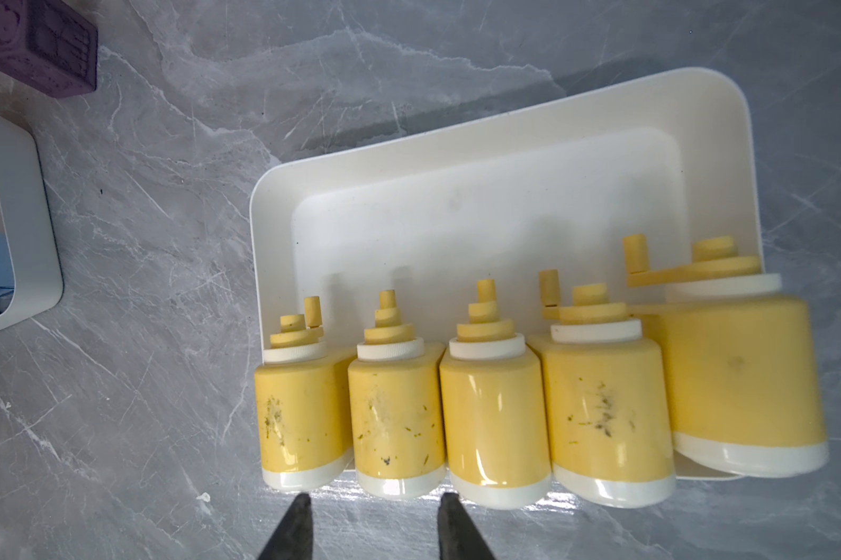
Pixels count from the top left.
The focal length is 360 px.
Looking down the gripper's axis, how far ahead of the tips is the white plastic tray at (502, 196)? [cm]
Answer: Approximately 17.7 cm
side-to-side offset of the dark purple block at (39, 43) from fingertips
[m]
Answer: Left by 0.280 m
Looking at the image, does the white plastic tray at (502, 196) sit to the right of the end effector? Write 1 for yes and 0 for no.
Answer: 1
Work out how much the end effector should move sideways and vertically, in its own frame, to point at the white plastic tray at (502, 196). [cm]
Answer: Right by 8.0 cm and up by 4.6 cm
